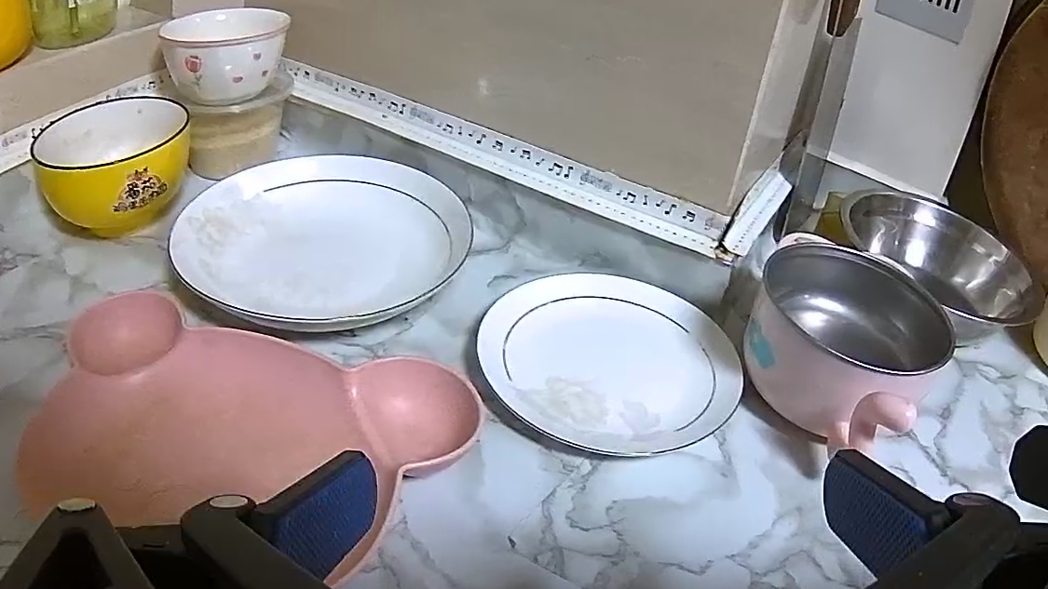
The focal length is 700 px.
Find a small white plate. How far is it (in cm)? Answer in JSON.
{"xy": [609, 358], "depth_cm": 42.2}
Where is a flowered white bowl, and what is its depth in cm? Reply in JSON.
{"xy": [225, 55], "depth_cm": 44.4}
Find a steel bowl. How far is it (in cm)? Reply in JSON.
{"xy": [941, 250], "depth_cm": 56.2}
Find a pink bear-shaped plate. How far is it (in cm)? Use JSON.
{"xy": [235, 405], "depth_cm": 32.8}
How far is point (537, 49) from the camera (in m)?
0.45
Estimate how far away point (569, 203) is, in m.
0.47
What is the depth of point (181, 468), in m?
0.29
